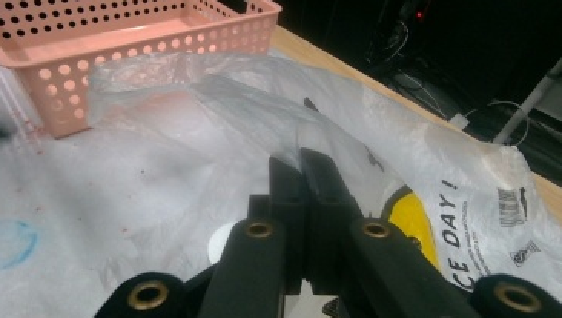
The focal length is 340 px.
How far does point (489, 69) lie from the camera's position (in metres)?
1.52

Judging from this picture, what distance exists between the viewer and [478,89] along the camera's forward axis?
158.6cm

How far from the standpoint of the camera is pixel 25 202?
259mm

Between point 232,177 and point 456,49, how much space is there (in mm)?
1709

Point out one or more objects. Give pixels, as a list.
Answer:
- bag [376,137]

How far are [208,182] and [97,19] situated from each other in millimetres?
322

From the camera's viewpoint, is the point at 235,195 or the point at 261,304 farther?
the point at 235,195

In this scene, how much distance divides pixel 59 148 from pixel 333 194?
0.31m

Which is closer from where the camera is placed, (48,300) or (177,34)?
(48,300)

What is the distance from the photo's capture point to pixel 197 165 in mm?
315

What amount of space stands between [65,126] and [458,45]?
1.78 meters

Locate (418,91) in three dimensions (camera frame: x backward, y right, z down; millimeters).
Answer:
(-1854, 750, -369)

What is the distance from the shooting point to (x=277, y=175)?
0.10 meters

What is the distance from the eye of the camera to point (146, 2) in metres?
0.49

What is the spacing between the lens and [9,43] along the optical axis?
1.309ft

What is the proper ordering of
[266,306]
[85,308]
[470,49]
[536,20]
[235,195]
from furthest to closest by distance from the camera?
[470,49], [536,20], [235,195], [85,308], [266,306]

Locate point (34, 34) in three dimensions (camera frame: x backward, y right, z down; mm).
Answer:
(-411, -310, -156)

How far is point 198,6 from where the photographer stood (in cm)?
51.5
